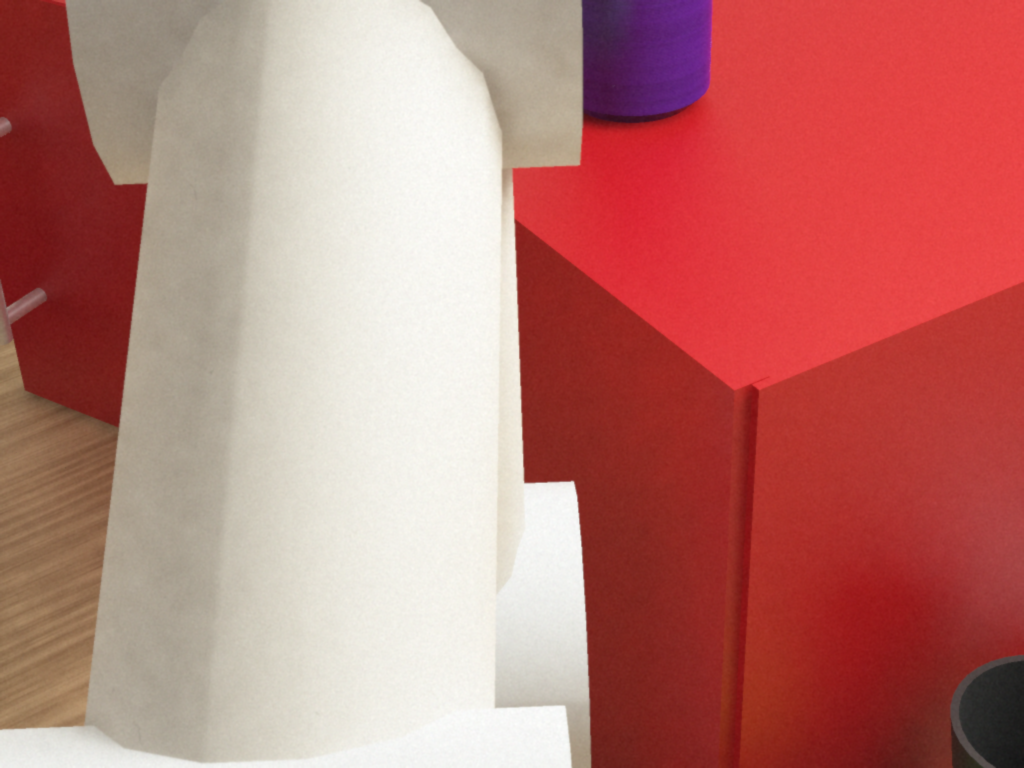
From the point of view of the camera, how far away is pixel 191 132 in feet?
1.318

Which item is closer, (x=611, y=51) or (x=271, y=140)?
(x=271, y=140)

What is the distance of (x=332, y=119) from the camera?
0.393m

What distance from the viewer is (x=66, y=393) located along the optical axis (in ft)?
3.235

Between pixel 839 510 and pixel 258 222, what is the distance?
30.1 cm

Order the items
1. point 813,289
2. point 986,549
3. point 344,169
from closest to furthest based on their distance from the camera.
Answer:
point 344,169 < point 813,289 < point 986,549

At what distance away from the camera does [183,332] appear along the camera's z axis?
1.239 feet

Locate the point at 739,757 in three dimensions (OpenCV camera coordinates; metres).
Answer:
(0.081, 0.132, 0.665)

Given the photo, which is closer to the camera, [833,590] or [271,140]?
[271,140]

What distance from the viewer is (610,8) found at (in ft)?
2.258

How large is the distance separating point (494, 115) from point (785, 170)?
274mm

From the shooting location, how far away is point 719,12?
80.1 cm

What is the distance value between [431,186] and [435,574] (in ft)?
0.284

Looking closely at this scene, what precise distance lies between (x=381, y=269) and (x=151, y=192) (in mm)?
63

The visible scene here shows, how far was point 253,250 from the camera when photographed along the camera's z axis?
1.243 ft

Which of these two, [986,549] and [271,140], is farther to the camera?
[986,549]

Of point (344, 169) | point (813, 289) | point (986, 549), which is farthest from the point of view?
point (986, 549)

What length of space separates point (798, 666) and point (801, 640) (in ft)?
0.040

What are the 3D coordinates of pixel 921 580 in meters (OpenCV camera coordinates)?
(0.147, 0.070, 0.672)

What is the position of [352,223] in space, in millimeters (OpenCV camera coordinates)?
(-33, -33, 383)

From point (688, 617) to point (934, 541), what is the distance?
0.307 feet

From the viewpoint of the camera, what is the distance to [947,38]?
0.773 meters

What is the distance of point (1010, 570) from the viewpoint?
701 millimetres
